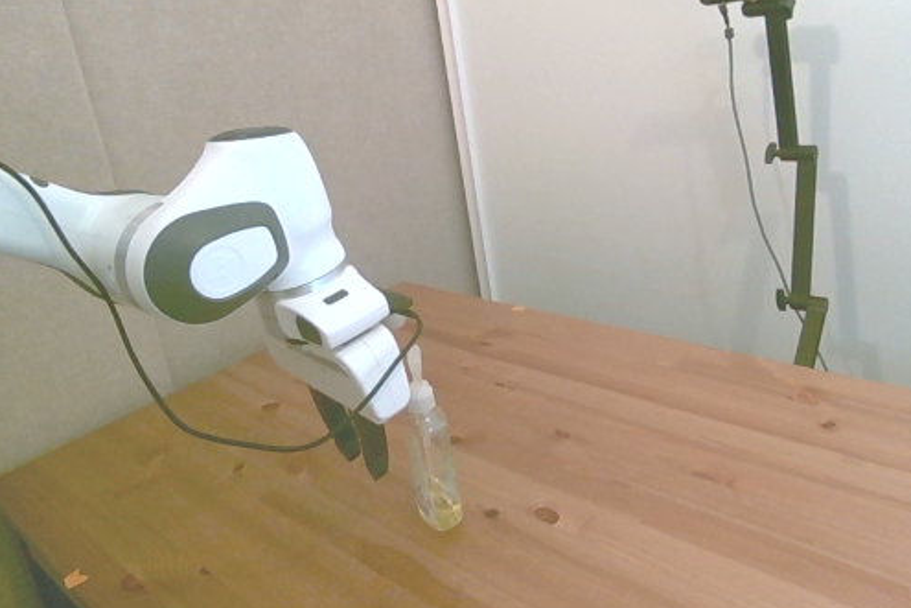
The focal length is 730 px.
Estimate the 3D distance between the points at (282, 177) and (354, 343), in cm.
14.7
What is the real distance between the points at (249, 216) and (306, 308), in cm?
9.8
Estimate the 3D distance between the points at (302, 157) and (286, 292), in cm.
11.3
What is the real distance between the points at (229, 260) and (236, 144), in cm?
9.5
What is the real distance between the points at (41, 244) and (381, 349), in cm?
27.2
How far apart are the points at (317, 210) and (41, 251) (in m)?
0.21
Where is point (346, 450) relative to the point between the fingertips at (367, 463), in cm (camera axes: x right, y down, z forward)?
-2.3, -0.8, 1.3
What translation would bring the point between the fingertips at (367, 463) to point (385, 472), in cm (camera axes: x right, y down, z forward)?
2.3, 0.0, -2.6
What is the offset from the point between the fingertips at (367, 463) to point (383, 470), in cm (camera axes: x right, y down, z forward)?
2.1, -0.3, -2.8
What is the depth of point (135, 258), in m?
0.53
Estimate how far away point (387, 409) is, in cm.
61.1
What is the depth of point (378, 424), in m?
0.68
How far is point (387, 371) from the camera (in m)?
0.61
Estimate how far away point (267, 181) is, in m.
0.58
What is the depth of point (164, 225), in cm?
52.6
